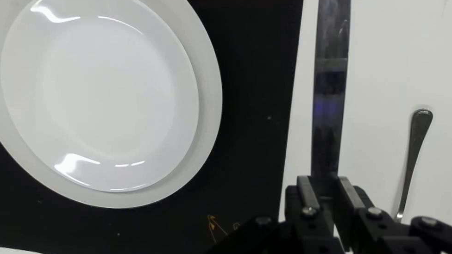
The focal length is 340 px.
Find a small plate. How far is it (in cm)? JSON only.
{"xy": [109, 86], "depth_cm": 32.1}
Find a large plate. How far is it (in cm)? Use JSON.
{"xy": [210, 99], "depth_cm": 30.6}
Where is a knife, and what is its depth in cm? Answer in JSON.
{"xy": [328, 95], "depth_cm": 16.1}
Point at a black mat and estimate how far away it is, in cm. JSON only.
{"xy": [247, 155], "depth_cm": 34.9}
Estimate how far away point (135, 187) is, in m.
0.338
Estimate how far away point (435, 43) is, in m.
0.304
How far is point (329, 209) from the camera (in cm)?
16.7
